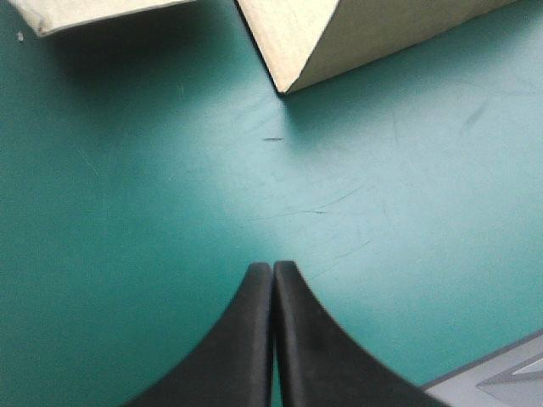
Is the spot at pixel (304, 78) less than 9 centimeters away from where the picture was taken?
no
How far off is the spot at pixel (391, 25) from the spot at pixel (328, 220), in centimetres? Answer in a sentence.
The actual distance between the spot at pixel (328, 220) and the spot at pixel (391, 25) is close to 8.6 centimeters.
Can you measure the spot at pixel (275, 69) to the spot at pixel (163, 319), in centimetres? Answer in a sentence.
The distance of the spot at pixel (275, 69) from the spot at pixel (163, 319) is about 12.2 centimeters.
